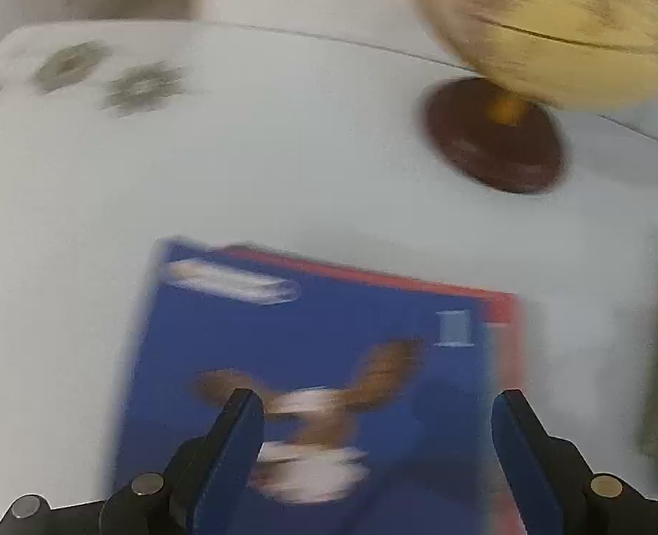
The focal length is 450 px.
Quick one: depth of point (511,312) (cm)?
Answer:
Around 23.5 cm
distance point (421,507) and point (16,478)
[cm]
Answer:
Around 23.2 cm
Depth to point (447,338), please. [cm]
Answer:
Around 21.1 cm
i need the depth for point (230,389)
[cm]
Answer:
Around 18.4 cm
